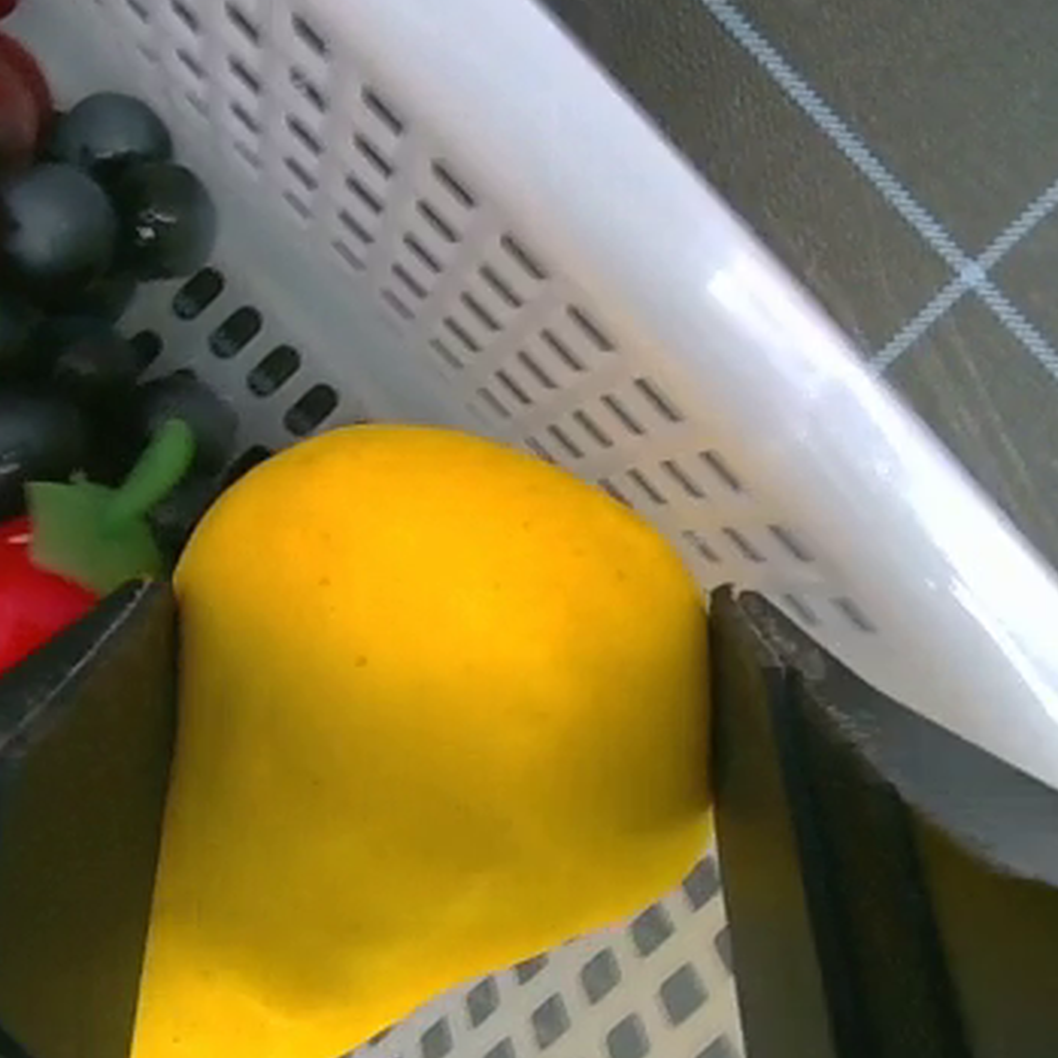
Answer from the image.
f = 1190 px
How much is the width of the yellow pear? No need to be exact. About 6 centimetres.
Looking at this photo, is the red pepper at (34, 574) or the yellow pear farther from where the picture was taken? The red pepper.
